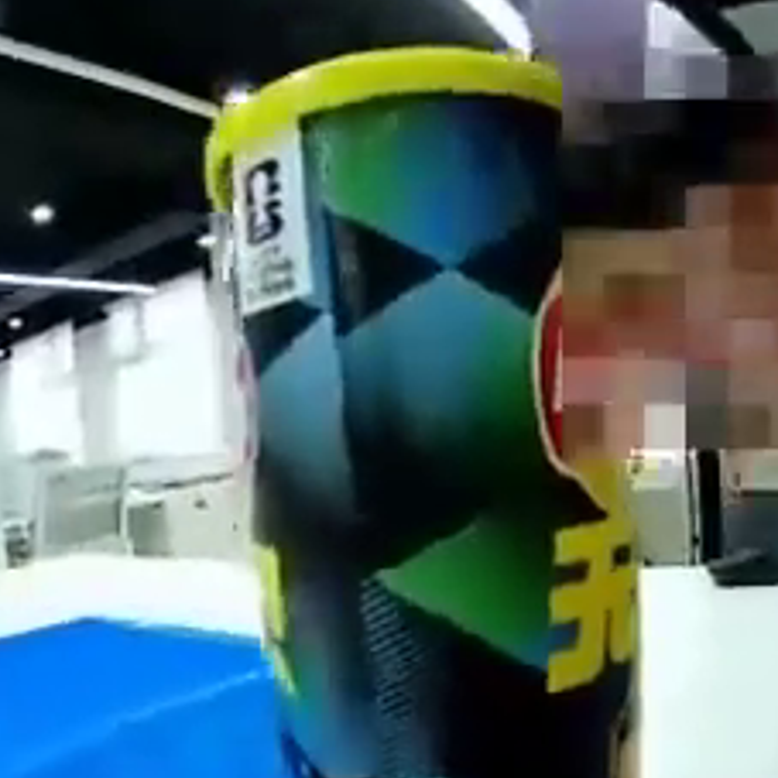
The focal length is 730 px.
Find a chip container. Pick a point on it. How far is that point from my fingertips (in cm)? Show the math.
Where the fingertips would meet: at (355, 751), depth ≈ 12.4 cm
Chip container: at (430, 598), depth ≈ 9.7 cm
Ahead = object depth - fingertip depth = 9.7 - 12.4 = -2.7 cm
Right of the fingertips ≈ 1.1 cm
Down from the fingertips ≈ -3.3 cm
Distance = sqrt(ahead^2 + right^2 + down^2) = sqrt((-2.7)^2 + 1.1^2 + (-3.3)^2) = 4.4 cm
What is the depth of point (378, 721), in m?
0.100
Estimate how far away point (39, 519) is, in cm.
254.6
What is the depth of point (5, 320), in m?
5.824
